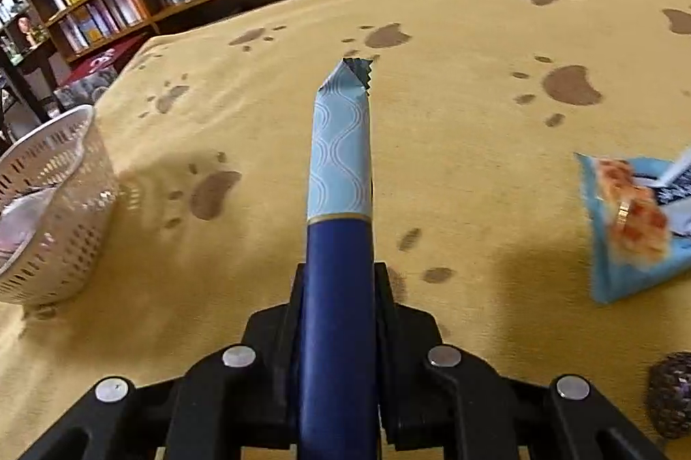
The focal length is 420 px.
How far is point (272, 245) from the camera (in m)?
0.23
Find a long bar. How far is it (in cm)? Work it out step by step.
Location: (337, 237)
Endpoints: (302, 307), (375, 306)
Size in the image = sqrt((375 - 302)**2 + (307 - 306)**2) = 73 px
Real size ~ 1.6 cm
Depth = focal length * real size / size in the image = 420 * 1.6 / 73 = 9.2 cm
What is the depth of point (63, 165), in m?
0.32
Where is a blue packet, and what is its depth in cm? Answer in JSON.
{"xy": [685, 204], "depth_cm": 12.4}
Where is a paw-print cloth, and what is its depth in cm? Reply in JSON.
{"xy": [480, 46], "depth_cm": 29.5}
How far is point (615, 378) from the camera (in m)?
0.12
